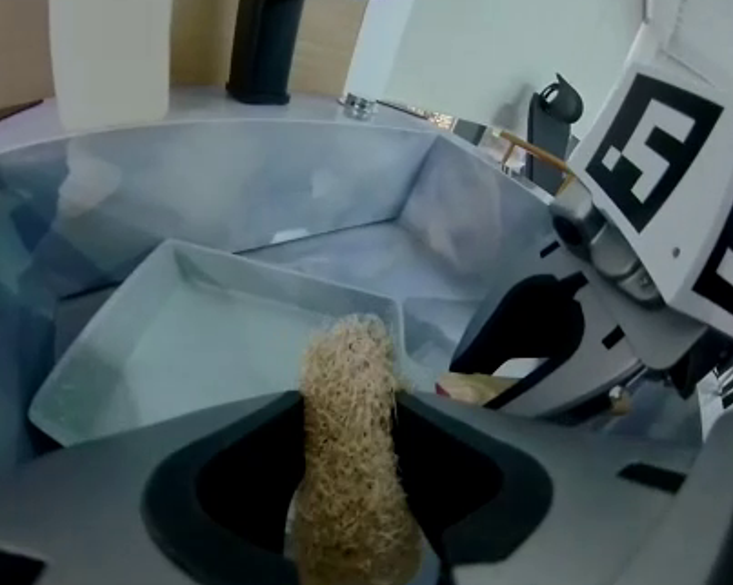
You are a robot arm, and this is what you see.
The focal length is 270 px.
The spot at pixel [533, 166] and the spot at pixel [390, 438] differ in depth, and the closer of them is the spot at pixel [390, 438].
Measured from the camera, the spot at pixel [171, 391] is 0.15 meters away.
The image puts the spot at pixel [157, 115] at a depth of 0.12 meters.
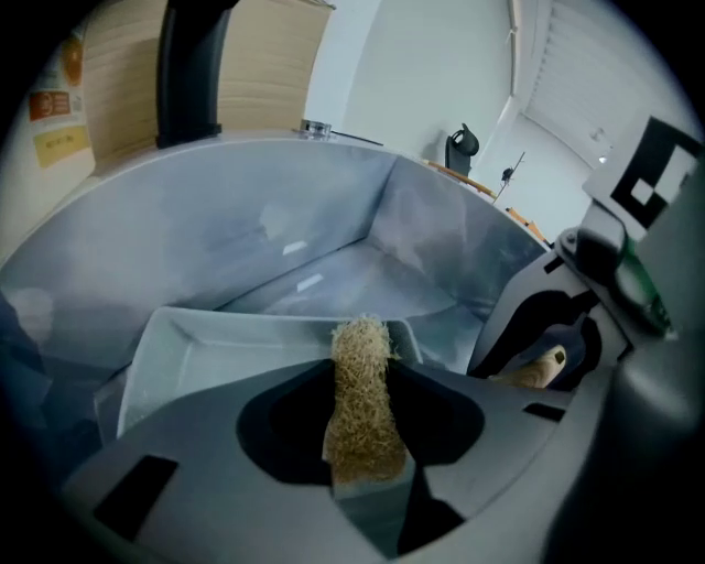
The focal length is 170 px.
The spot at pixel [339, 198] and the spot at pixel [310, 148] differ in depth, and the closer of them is the spot at pixel [310, 148].
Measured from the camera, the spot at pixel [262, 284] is 0.16 meters away.
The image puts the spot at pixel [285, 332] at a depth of 0.12 meters.
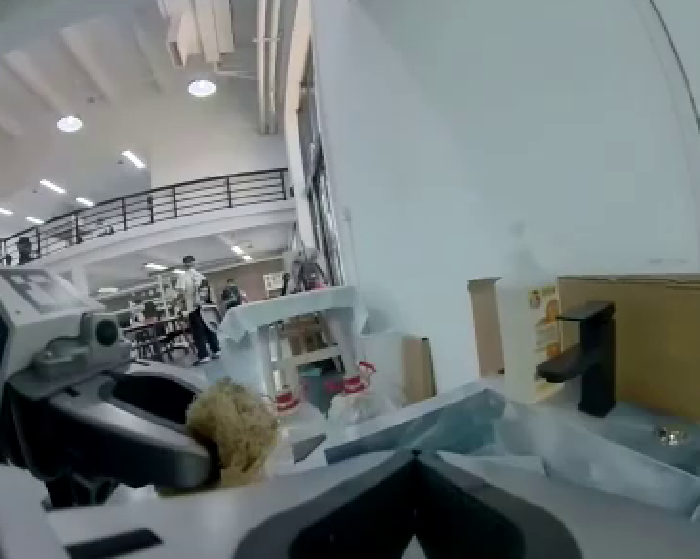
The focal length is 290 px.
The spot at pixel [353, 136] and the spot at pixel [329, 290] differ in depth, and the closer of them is the spot at pixel [329, 290].
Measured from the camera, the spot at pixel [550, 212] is 0.48 meters away.
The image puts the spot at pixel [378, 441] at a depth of 0.44 meters.
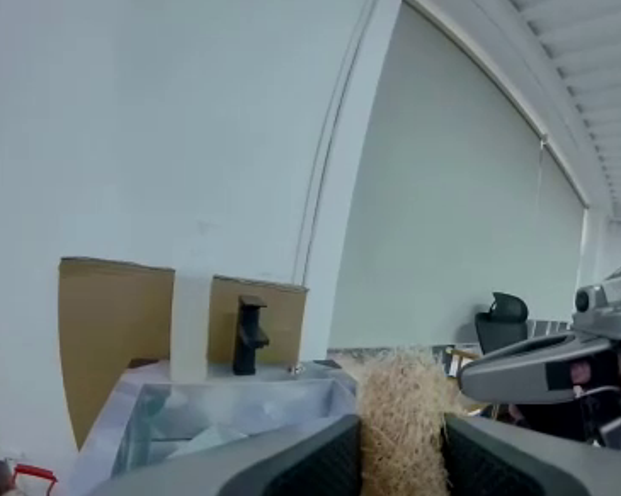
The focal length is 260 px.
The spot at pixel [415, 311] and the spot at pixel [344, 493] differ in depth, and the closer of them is the spot at pixel [344, 493].
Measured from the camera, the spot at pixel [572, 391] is 0.08 meters away.
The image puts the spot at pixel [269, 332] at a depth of 0.66 meters.
